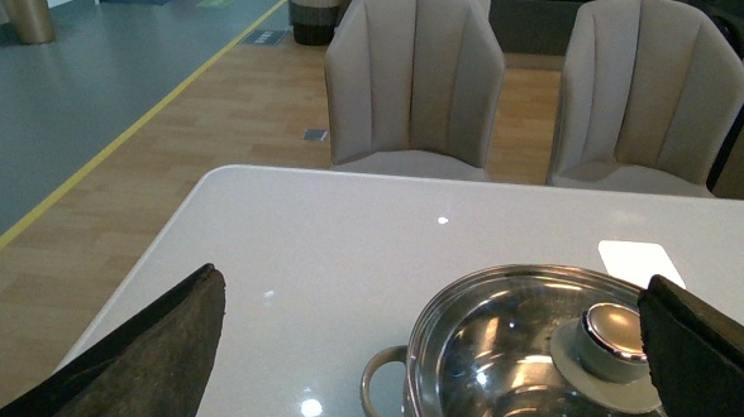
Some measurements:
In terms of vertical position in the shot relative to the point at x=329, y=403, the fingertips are further up.
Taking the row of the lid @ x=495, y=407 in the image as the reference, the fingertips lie above it.
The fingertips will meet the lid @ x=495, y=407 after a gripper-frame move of 8.1 cm right, 28.7 cm down and 17.9 cm forward.
